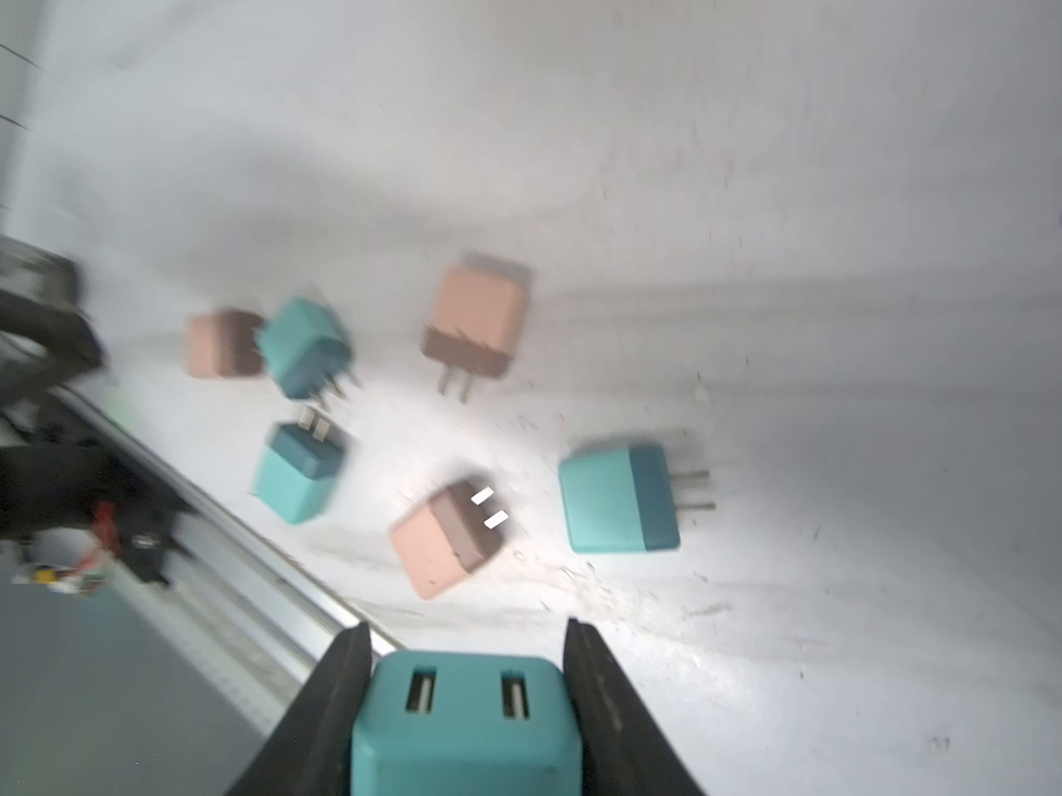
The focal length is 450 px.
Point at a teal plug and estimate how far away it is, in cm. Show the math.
Pixel: (467, 722)
Edge pixels: (355, 723), (577, 723)
Size in pixels = 577 − 355 = 222 px
Physical size ≈ 3.5 cm
Depth = focal length × physical size ÷ size in pixels = 450 × 3.5 ÷ 222 = 7.1 cm
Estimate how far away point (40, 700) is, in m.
0.38
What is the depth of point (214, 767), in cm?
30.3
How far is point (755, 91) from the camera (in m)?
0.20
